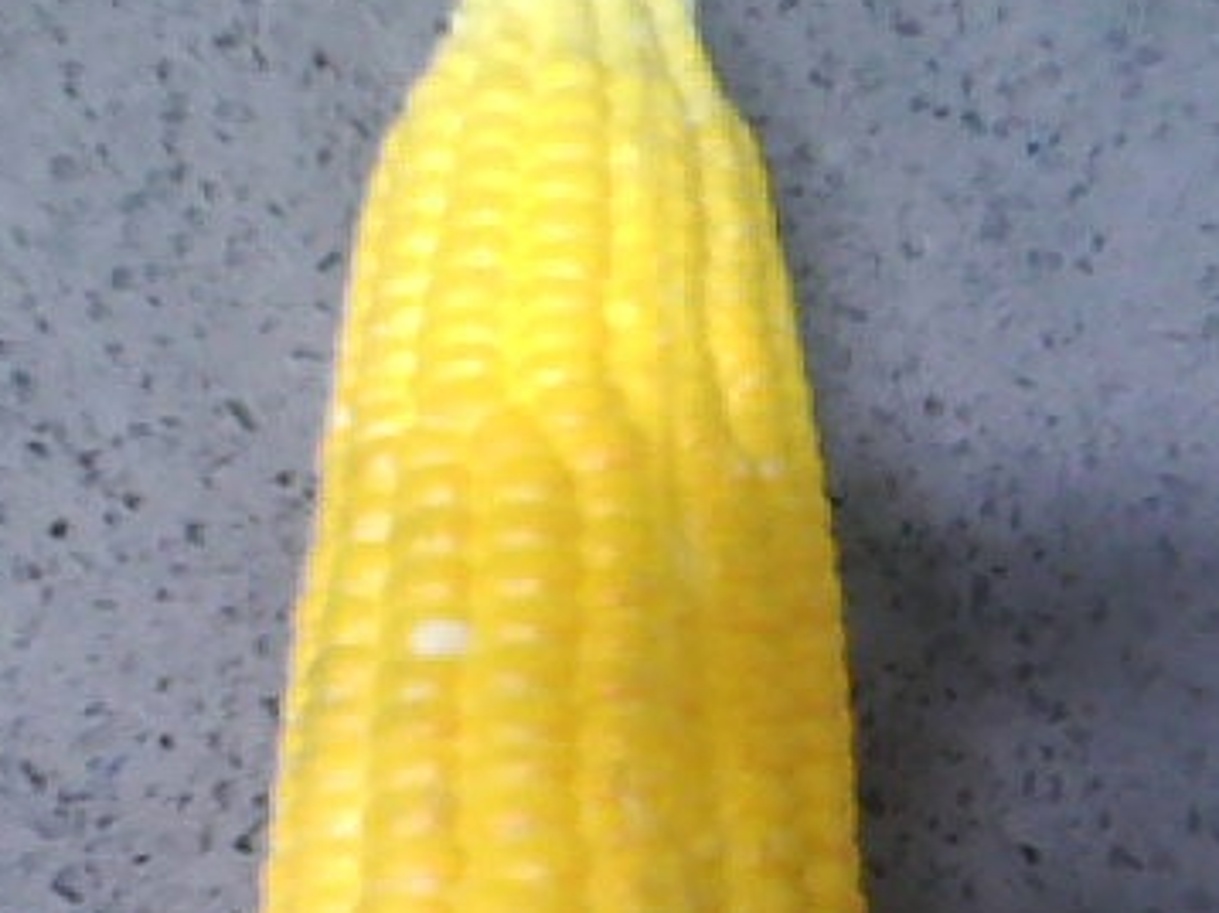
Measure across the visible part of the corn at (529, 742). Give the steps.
Actual size ≈ 4.6 cm
Endpoints: (284, 742), (849, 742)
Size in the image = 849 - 284 = 565 px
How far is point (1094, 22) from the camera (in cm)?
19.7
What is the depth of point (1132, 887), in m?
0.171
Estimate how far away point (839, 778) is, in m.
0.136
